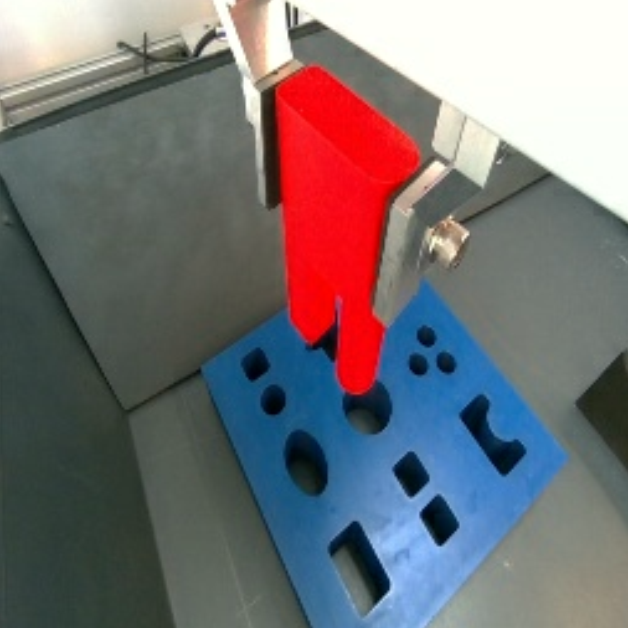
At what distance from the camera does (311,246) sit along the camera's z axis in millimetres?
153

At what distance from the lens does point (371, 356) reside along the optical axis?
0.550 ft

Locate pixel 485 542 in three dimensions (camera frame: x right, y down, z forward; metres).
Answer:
(0.128, 0.129, 0.290)

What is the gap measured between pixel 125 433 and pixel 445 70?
1.230ft

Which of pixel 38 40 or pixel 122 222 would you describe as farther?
pixel 38 40

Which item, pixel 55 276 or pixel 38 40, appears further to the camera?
pixel 38 40

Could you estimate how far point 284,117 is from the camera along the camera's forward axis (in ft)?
0.434

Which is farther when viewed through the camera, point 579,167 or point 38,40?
point 38,40

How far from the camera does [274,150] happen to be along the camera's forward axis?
144 mm

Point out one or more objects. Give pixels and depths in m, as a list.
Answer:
- board (492, 527): 0.295 m

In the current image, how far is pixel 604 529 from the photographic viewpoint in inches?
13.55

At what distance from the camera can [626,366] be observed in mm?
342

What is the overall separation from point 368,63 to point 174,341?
312 millimetres

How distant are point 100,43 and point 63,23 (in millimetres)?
60

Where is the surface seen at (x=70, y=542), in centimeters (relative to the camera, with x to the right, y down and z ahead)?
(-15.7, 11.1, 24.5)

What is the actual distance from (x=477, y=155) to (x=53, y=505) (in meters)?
0.283

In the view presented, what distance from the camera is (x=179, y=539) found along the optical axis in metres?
0.333

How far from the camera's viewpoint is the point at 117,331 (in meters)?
0.368
